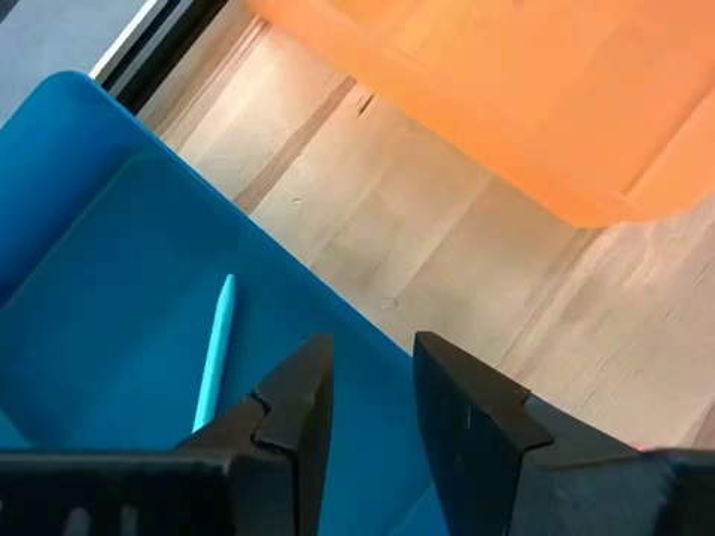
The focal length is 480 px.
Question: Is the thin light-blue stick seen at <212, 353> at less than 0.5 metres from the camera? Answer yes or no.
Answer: yes

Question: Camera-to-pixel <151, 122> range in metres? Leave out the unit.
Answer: 0.273

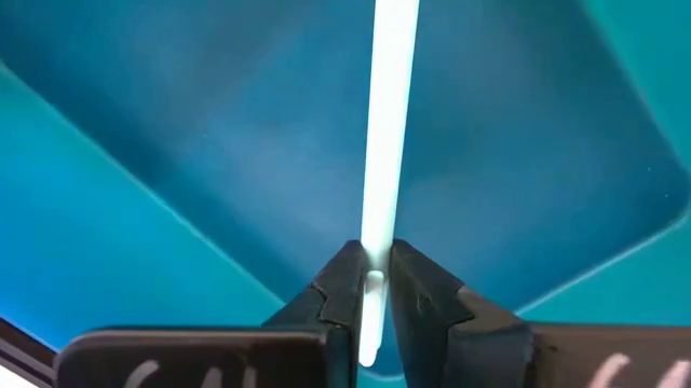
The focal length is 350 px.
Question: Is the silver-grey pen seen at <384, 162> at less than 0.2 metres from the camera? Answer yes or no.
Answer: yes

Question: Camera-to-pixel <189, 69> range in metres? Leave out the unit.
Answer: 0.129

